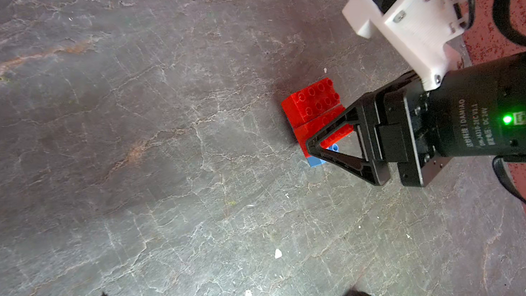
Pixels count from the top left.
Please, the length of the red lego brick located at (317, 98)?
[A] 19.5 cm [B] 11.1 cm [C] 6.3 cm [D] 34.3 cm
C
